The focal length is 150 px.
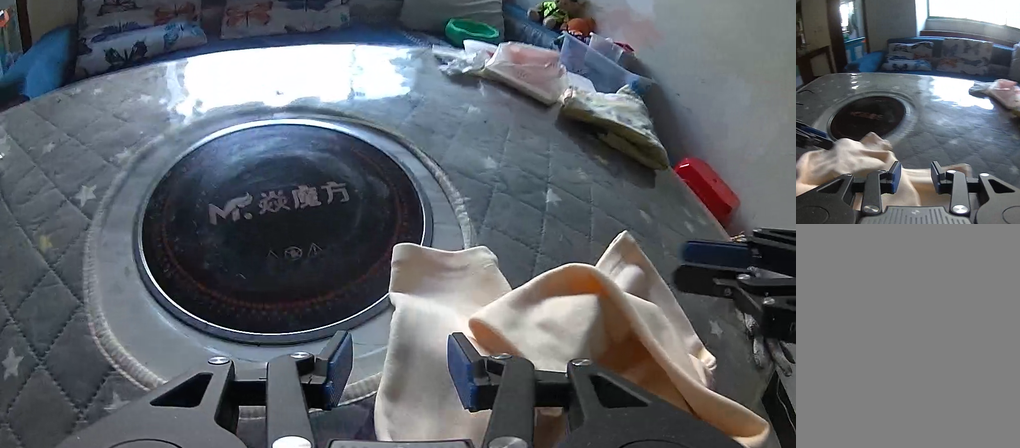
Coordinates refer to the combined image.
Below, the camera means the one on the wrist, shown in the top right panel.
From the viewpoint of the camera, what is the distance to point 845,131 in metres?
0.363

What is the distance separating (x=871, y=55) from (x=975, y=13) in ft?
6.142

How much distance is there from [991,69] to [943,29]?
1.144m

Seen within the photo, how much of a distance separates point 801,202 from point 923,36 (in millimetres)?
2287

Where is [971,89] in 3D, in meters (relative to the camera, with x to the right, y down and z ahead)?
(0.222, -0.082, 0.500)

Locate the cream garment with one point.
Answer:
[838, 162]

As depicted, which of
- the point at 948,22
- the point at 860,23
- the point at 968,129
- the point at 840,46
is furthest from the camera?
the point at 860,23

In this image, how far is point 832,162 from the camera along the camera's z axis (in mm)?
218

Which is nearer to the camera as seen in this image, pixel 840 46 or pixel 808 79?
pixel 840 46

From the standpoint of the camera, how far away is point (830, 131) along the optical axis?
1.204 ft

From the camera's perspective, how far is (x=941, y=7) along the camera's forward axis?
7.081 feet

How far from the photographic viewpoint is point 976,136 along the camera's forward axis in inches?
12.13

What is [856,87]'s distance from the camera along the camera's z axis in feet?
1.951

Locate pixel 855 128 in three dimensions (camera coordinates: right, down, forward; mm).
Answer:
(-135, 40, 370)

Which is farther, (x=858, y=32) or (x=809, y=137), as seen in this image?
(x=858, y=32)

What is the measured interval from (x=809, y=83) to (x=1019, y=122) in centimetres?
101.8

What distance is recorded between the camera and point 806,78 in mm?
2745

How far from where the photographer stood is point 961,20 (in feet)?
6.726
